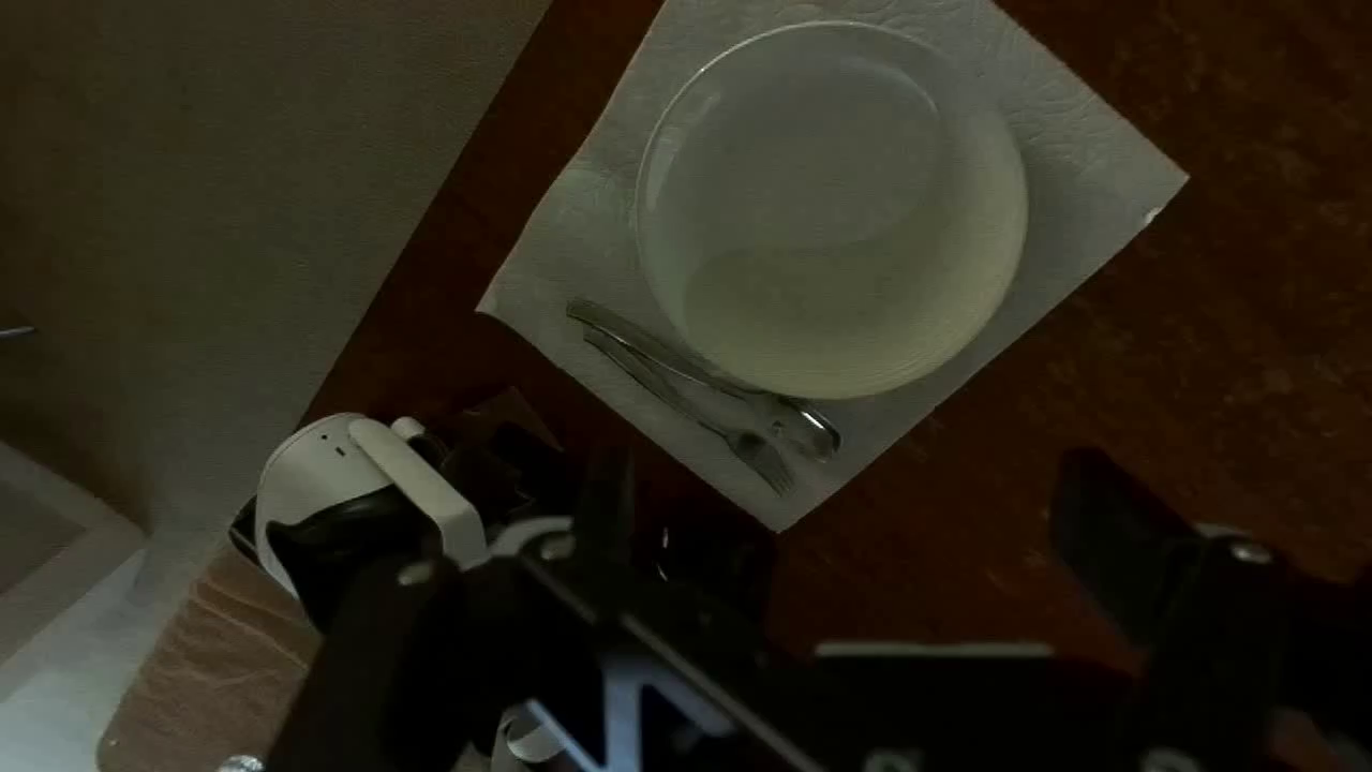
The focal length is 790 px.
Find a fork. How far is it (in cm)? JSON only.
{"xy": [755, 451], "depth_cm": 55.8}
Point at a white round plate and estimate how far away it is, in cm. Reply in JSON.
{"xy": [831, 202], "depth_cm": 46.3}
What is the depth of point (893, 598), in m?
0.604
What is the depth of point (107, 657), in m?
2.296
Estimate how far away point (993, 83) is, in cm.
41.7
